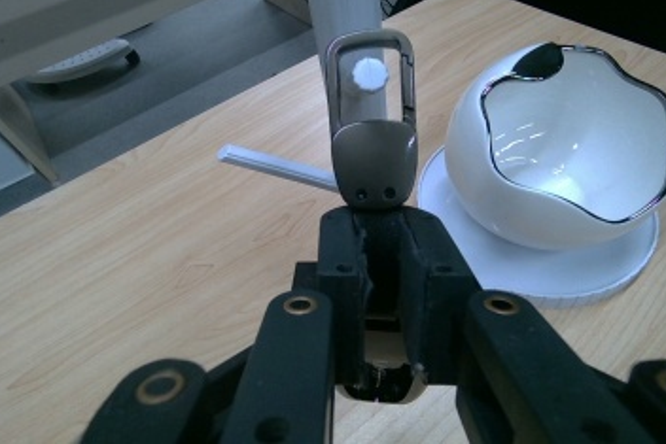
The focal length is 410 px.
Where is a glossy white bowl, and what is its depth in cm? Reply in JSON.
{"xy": [560, 144], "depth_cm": 30.3}
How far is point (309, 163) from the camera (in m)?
0.38
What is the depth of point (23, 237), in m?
0.36
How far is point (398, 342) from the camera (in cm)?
10.0
